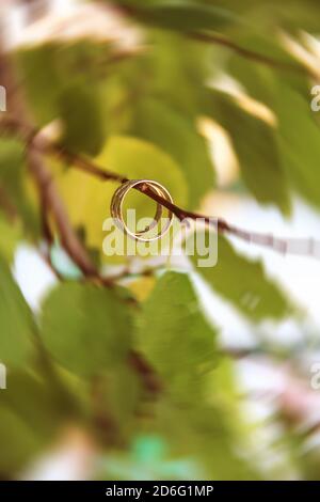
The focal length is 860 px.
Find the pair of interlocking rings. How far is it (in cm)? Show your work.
Location: (158, 210)
Opposite edges: (121, 186), (162, 236)
Size in the image = √((162 - 121)² + (236 - 186)²) = 65 px
True size ≈ 2.2 cm
Depth = focal length × true size / size in the image = 860 × 2.2 / 65 = 29.1 cm
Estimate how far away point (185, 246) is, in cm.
30.7
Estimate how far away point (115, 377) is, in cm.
30.5
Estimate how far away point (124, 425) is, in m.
0.307
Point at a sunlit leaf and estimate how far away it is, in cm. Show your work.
Location: (253, 150)
Opposite edges: (218, 91), (287, 213)
Size in the image = √((287 - 218)² + (213 - 91)²) = 140 px
True size ≈ 5.0 cm
Depth = focal length × true size / size in the image = 860 × 5.0 / 140 = 30.7 cm
